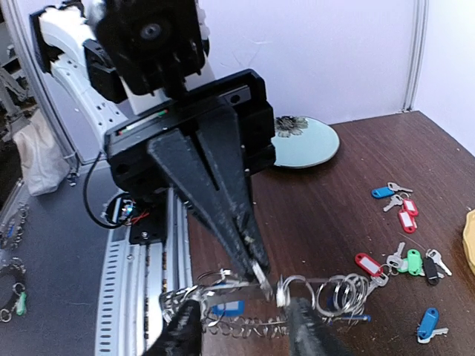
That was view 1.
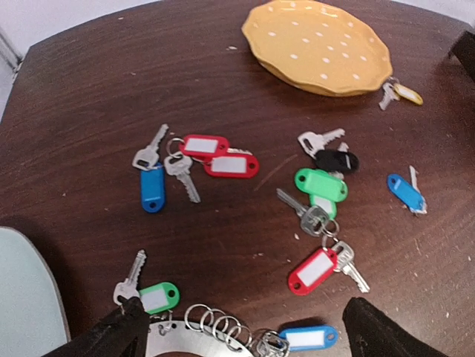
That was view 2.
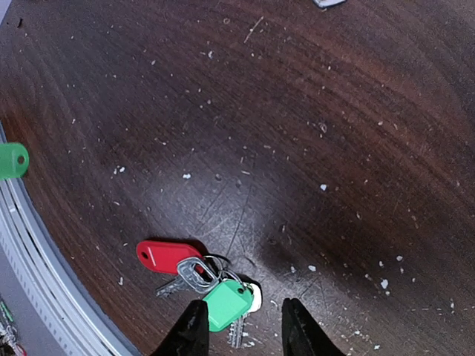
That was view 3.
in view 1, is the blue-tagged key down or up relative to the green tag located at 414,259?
up
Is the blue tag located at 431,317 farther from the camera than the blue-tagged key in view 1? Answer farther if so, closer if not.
closer
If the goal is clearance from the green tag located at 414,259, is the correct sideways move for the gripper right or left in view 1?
left
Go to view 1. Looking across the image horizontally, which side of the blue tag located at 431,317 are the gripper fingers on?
left
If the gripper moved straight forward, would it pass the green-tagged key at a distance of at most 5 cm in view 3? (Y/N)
Y
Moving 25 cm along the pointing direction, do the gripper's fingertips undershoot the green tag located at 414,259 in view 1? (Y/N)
N
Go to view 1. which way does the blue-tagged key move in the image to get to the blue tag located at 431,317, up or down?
down
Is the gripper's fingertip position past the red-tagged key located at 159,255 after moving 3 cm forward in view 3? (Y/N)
N
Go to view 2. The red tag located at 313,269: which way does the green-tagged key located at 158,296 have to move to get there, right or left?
right
